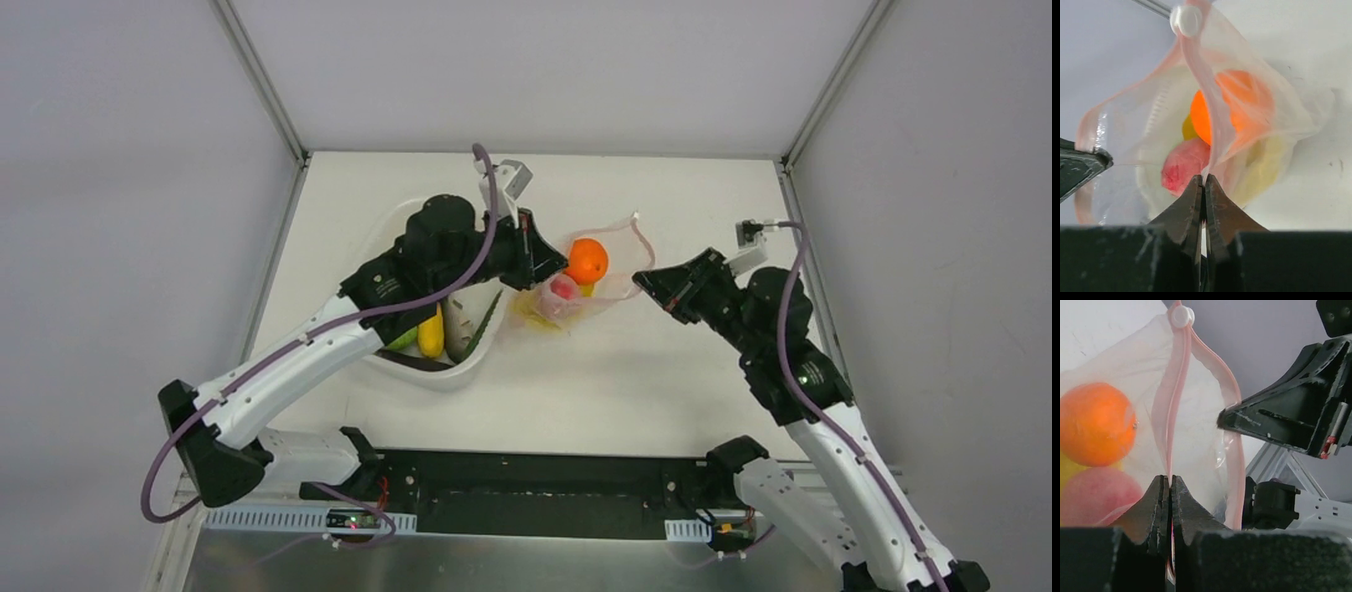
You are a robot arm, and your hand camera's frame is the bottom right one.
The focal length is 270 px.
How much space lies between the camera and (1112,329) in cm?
54.0

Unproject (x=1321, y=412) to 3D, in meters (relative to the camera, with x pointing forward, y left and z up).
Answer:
(0.246, -0.101, 0.029)

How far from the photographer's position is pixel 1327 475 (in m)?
0.829

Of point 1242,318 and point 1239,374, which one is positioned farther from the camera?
point 1239,374

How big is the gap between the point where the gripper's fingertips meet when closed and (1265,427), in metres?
0.124

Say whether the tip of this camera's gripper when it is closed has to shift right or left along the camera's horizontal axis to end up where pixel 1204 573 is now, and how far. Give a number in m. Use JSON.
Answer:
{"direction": "right", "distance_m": 0.021}

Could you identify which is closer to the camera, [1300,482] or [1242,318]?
[1242,318]

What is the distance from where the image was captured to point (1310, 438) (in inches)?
9.71

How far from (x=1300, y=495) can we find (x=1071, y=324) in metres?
0.543

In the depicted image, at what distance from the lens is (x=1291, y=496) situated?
1.638ft

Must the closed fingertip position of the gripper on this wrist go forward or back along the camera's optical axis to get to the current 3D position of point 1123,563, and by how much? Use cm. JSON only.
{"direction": "back", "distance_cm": 11.0}

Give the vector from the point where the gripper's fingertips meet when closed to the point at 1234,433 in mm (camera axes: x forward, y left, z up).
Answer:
(97, -46, 32)

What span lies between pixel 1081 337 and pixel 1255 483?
50.0 centimetres

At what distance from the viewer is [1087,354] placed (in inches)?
19.06

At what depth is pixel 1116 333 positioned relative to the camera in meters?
0.543

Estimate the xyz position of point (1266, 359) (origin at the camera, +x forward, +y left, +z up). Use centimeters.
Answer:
(68.7, -15.1, 21.7)

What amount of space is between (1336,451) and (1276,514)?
0.926 ft

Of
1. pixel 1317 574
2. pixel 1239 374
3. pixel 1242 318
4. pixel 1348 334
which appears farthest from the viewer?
pixel 1239 374

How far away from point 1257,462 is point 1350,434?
1.530 feet

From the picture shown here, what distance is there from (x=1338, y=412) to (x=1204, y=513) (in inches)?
7.51

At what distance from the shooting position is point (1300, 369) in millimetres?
253

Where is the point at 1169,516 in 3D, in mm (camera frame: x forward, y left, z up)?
(102, 15, -28)

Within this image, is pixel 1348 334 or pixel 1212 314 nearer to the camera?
pixel 1348 334

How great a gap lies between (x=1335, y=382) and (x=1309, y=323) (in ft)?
1.425

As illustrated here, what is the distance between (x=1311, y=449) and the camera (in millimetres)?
244

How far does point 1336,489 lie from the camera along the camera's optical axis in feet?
2.785

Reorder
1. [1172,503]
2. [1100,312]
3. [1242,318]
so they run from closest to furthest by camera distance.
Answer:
[1172,503]
[1100,312]
[1242,318]
